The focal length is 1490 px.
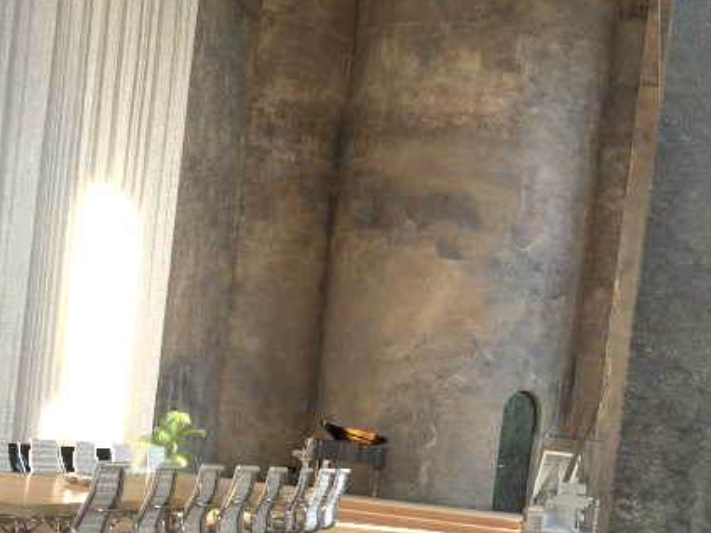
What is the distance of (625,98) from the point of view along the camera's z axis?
29.2 meters

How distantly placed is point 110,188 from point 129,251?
126 cm

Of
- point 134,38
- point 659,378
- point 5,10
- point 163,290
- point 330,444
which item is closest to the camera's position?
point 659,378

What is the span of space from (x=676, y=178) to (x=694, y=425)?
942 millimetres

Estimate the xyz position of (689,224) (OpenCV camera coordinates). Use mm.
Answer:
(1274, -158, 5757)

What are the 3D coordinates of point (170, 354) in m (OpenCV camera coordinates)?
(-3.10, 1.48, 25.28)

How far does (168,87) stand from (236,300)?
570 centimetres

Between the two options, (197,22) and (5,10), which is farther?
(197,22)

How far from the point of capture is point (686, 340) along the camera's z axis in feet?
18.7

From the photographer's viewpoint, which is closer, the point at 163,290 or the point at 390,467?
the point at 163,290

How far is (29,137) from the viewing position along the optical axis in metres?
19.2

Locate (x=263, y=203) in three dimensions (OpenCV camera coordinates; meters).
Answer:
(-1.72, -1.12, 28.76)

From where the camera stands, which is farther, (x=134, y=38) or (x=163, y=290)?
(x=163, y=290)

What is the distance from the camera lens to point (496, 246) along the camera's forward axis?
2747 centimetres

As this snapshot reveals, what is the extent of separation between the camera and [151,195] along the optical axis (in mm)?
23540

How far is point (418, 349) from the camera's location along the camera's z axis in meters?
27.3

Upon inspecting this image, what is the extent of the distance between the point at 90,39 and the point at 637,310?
52.8 feet

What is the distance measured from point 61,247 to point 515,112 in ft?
34.1

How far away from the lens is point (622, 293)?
20.3m

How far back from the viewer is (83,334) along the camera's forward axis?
69.6 feet

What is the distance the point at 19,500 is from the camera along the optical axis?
8068 mm

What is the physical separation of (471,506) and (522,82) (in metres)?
7.70

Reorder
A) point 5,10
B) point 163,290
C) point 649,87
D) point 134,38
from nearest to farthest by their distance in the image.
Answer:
1. point 5,10
2. point 649,87
3. point 134,38
4. point 163,290
